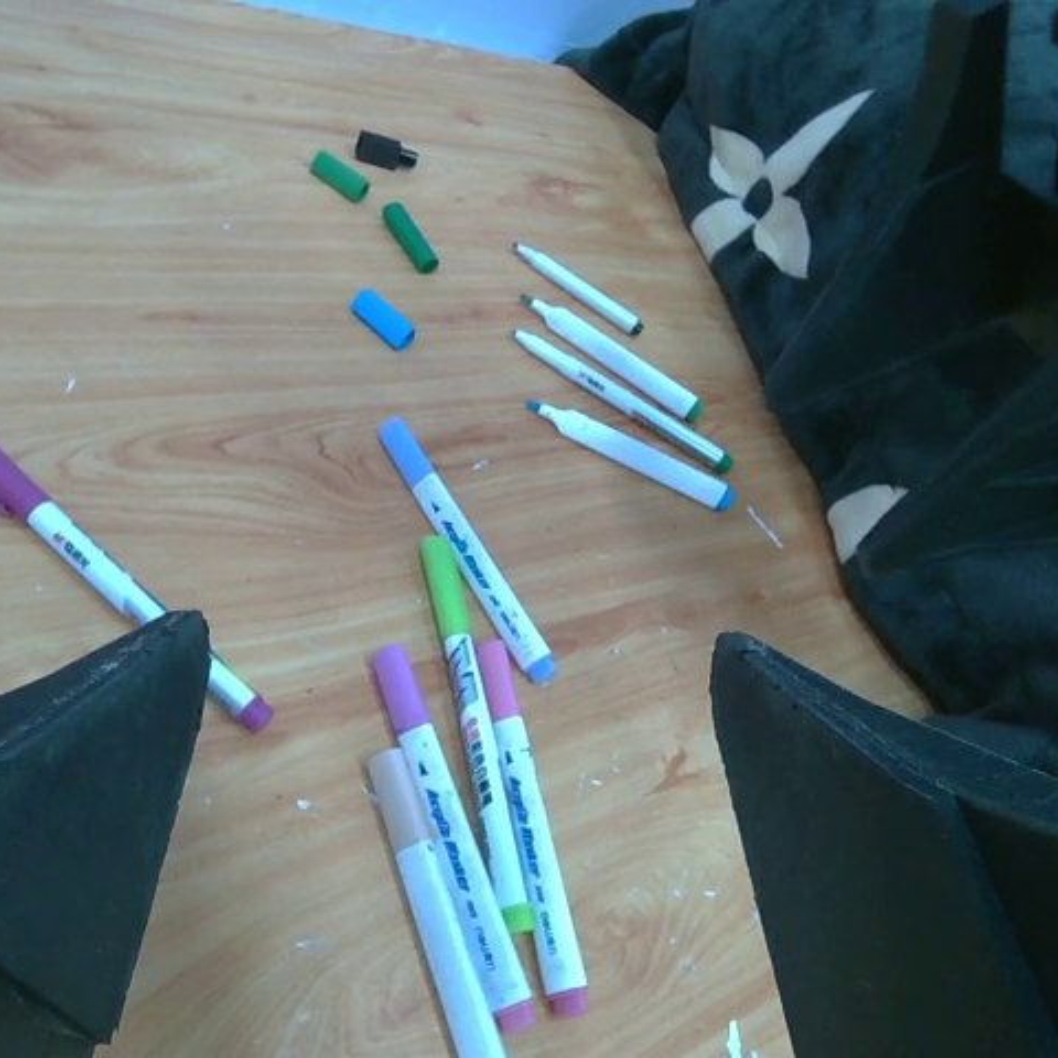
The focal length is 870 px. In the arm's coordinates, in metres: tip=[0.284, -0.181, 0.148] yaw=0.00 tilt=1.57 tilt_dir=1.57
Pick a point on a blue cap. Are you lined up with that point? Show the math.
Blue cap: at (382, 318)
Where the gripper would land if lowered straight down: (279, 880)
Offset right in the picture ≈ 0.005 m
Offset up in the picture ≈ 0.246 m
Picture right, in the arm's axes = (cos(yaw), sin(yaw)) = (cos(0.00), sin(0.00)) = (1.000, 0.000)
Picture up, in the arm's axes = (-sin(yaw), cos(yaw)) = (0.000, 1.000)
Move = offset right × picture right + offset up × picture up = 0.005 × (1.000, 0.000) + 0.246 × (0.000, 1.000) = (0.005, 0.246) m
Target = tip + move = (0.284, -0.181) + (0.005, 0.246) = (0.289, 0.065) m
Length of the move = √(0.005² + 0.246²) = 0.246 m
Lined up (within 0.02 m)? 0.246 ≥ 0.02, so no
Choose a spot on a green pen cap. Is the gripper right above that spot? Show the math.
Green pen cap: at (439, 563)
Where the gripper would land if lowered straight down: (279, 880)
Offset right in the picture ≈ 0.039 m
Offset up in the picture ≈ 0.118 m
Picture right, in the arm's axes = (cos(yaw), sin(yaw)) = (cos(0.00), sin(0.00)) = (1.000, 0.000)
Picture up, in the arm's axes = (-sin(yaw), cos(yaw)) = (0.000, 1.000)
Move = offset right × picture right + offset up × picture up = 0.039 × (1.000, 0.000) + 0.118 × (0.000, 1.000) = (0.039, 0.118) m
Target = tip + move = (0.284, -0.181) + (0.039, 0.118) = (0.323, -0.063) m
Length of the move = √(0.039² + 0.118²) = 0.124 m
Lined up (within 0.02 m)? 0.124 ≥ 0.02, so no
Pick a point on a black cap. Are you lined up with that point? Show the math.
Black cap: at (375, 148)
Where the gripper would land if lowered straight down: (279, 880)
Offset right in the picture ≈ -0.013 m, ignoring height (the point only appears right of the landing spot because of the viewpoint)
Offset up in the picture ≈ 0.378 m
Picture right, in the arm's axes = (cos(yaw), sin(yaw)) = (cos(0.00), sin(0.00)) = (1.000, 0.000)
Picture up, in the arm's axes = (-sin(yaw), cos(yaw)) = (0.000, 1.000)
Move = offset right × picture right + offset up × picture up = -0.013 × (1.000, 0.000) + 0.378 × (0.000, 1.000) = (-0.013, 0.378) m
Target = tip + move = (0.284, -0.181) + (-0.013, 0.378) = (0.271, 0.197) m
Length of the move = √((-0.013)² + 0.378²) = 0.378 m
Lined up (within 0.02 m)? 0.378 ≥ 0.02, so no
